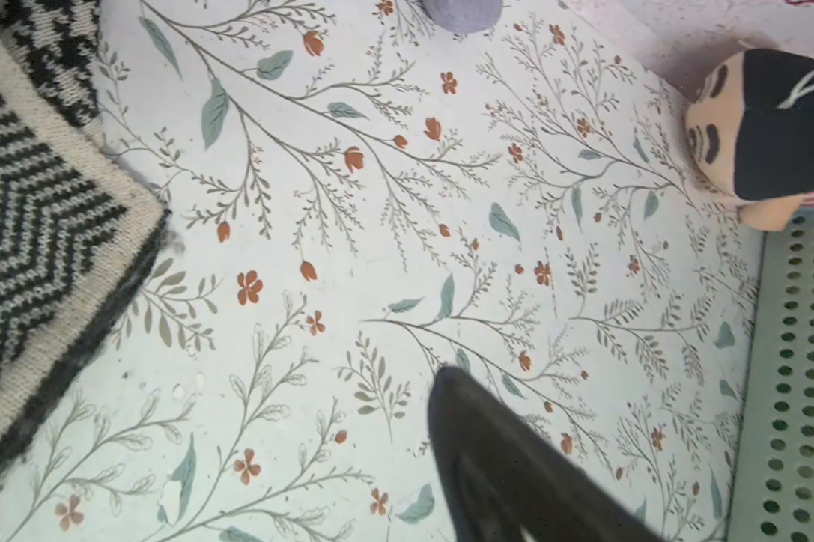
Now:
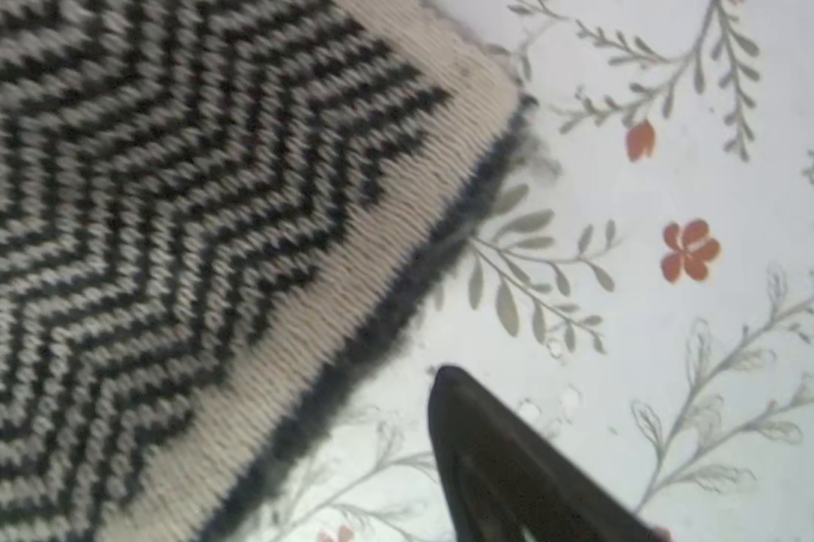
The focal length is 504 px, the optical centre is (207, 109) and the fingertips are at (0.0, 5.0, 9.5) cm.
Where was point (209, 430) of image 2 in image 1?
out of view
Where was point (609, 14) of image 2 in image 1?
[205, 168]
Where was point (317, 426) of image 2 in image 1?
[51, 399]
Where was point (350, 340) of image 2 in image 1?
[71, 346]
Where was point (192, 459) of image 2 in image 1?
out of view
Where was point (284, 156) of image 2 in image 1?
[36, 247]
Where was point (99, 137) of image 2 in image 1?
out of view
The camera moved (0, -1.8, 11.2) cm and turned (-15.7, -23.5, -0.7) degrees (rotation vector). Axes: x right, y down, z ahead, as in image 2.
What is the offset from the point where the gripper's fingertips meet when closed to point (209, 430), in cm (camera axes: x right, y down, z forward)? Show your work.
Match in image 1: out of view, so can't triangulate
Depth by eye ≈ 11.7 cm
Right of the camera ≈ 0.1 cm
Down from the camera ≈ 7.0 cm
Offset = (right, down, depth) - fingertips = (0.1, 7.0, 11.7) - (0.0, 5.0, 9.5) = (0.1, 2.0, 2.2) cm
Between the fingers? no
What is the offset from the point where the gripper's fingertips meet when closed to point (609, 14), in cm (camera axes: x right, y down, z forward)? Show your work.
Match in image 1: (205, 168)
Lens distortion: small
Without the rotation = (205, 168) rotated by (15.7, 23.5, 0.7) degrees = (426, 27)
Disparity in x = 426 - 609 = -183 px
Pixels from centre = 426 - 207 = 219 px
Depth = (focal length · move right - pixels from centre · move ahead) / disparity = (504 · 0 - 219 · 11.2) / (-183) = (0 - 2452.8) / (-183) = -2452.8 / (-183) = 13.4 cm
Right of the camera ≈ 10.8 cm
Down from the camera ≈ -2.4 cm
Offset = (right, down, depth) - fingertips = (10.8, -2.4, 13.4) - (0.0, 5.0, 9.5) = (10.8, -7.4, 3.9) cm
Between the fingers? no
